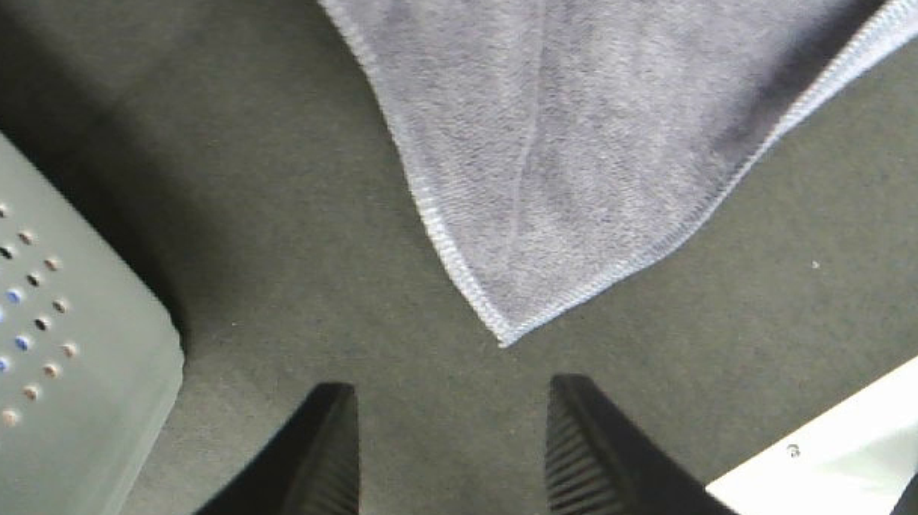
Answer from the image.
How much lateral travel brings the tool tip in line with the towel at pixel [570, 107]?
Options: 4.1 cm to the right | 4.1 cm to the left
4.1 cm to the right
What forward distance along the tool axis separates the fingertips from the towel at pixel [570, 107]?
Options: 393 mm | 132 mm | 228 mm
132 mm
